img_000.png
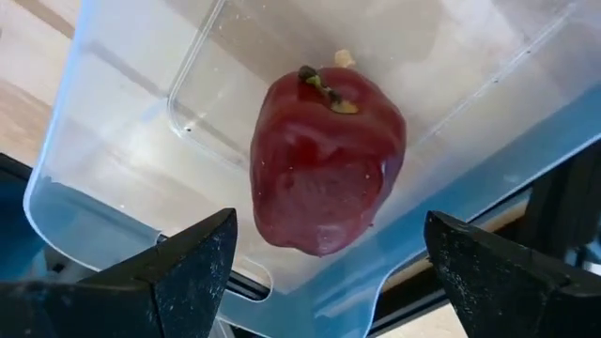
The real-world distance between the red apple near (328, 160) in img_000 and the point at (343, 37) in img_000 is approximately 6.8 centimetres.
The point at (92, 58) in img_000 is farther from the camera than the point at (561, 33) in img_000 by 2.3 centimetres.
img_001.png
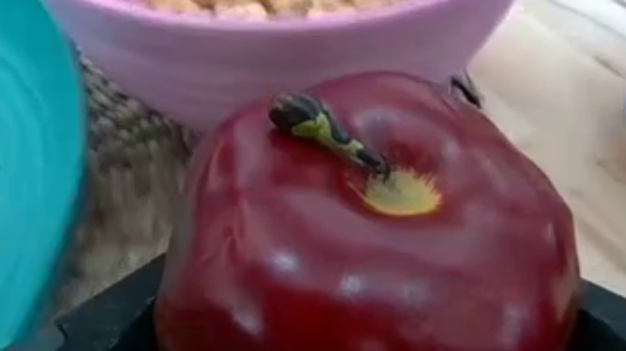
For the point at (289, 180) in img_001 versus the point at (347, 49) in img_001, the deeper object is the point at (347, 49) in img_001.
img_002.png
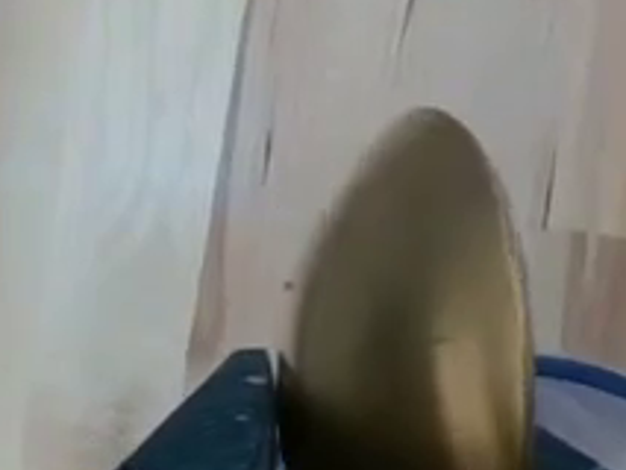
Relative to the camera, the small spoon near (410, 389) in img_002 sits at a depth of 7.7 centimetres.
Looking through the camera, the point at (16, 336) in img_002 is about 26.7 centimetres away.
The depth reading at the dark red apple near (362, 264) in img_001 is 6.6 centimetres.
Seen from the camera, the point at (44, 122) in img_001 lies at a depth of 18.6 centimetres.
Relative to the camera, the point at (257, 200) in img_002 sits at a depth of 26.6 centimetres.
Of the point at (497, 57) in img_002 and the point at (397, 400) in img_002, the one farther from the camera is the point at (497, 57) in img_002.
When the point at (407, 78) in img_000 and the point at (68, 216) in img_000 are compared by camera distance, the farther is the point at (68, 216) in img_000.
